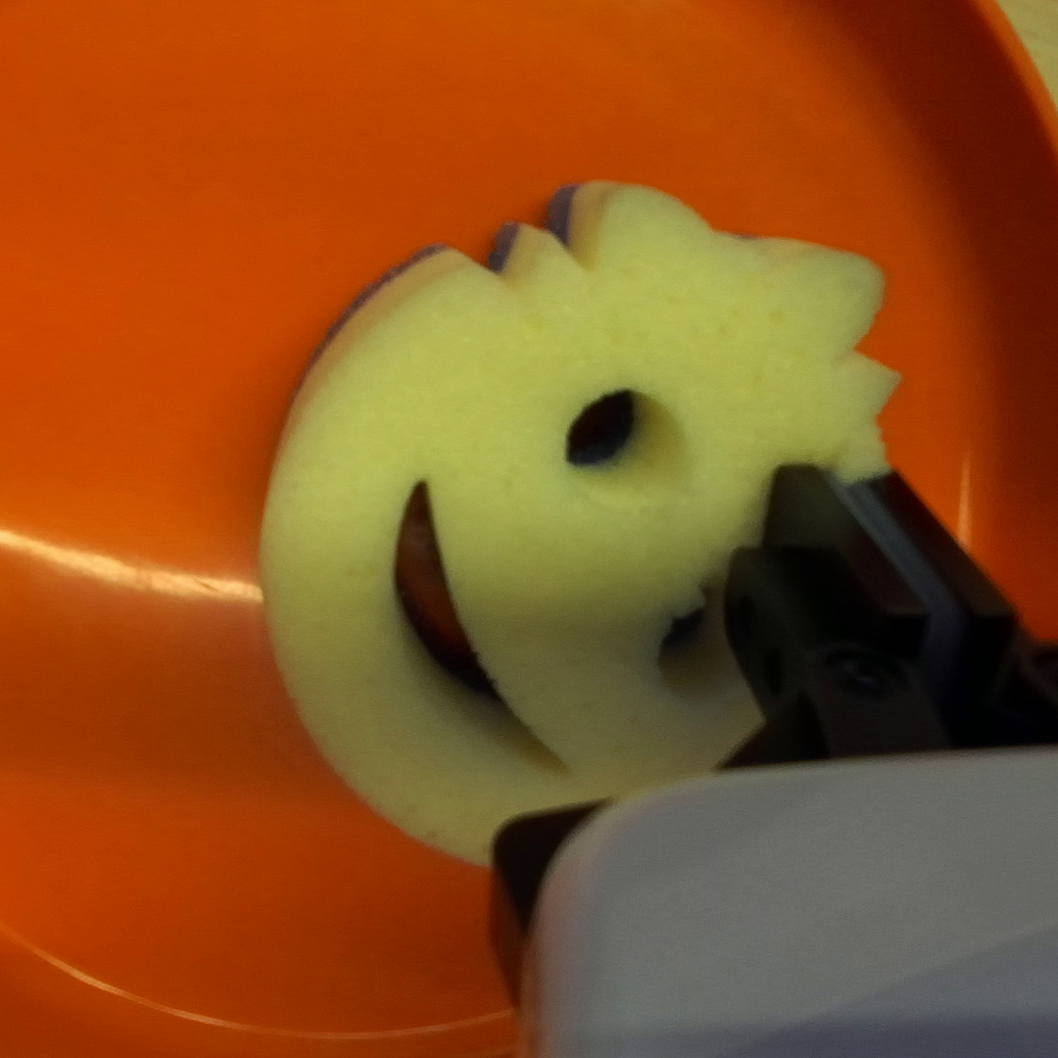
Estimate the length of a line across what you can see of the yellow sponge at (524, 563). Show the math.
Actual size ~ 10.2 cm
Endpoints: (385, 816), (709, 227)
Size in pixels = sqrt((709 - 385)**2 + (816 - 227)**2) = 672 px
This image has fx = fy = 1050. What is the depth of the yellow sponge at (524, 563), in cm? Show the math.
Distance = focal length * actual size / size in pixels = 1050 * 10.2 / 672 = 15.9 cm
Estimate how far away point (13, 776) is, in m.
0.190
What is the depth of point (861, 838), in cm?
7.4
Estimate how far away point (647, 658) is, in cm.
16.4
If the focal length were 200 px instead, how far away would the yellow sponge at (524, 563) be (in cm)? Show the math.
Distance = focal length * actual size / size in pixels = 200 * 10.2 / 672 = 3.0 cm
